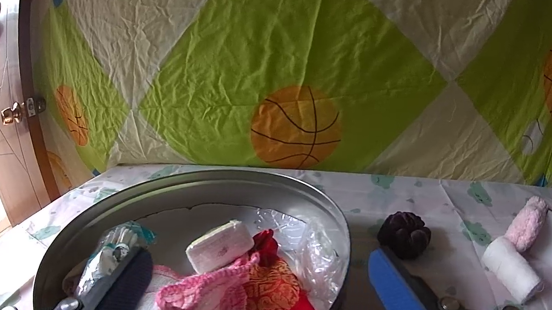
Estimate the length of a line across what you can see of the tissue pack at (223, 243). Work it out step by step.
Physical span ~ 5.1 cm
Edges: (190, 263), (248, 230)
Span in pixels = sqrt((248 - 190)**2 + (263 - 230)**2) = 67 px
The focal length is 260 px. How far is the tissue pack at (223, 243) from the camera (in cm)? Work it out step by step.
Depth = focal length * physical span / span in pixels = 260 * 5.1 / 67 = 19.8 cm
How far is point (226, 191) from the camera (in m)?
0.326
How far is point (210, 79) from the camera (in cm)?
39.7
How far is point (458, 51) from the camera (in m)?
0.267
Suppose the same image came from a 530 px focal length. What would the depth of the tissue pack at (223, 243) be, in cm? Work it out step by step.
Depth = focal length * physical span / span in pixels = 530 * 5.1 / 67 = 40.3 cm
